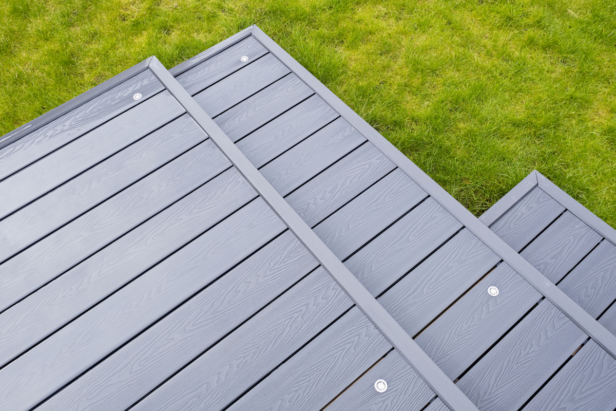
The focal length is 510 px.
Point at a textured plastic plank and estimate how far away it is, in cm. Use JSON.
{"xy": [438, 281], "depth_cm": 133.1}
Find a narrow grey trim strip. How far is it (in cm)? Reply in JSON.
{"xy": [210, 52], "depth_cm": 180.7}
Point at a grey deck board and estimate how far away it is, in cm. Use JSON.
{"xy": [477, 321], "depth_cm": 128.0}
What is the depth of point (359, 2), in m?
2.326
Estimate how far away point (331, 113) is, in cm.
164.4
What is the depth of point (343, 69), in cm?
211.5
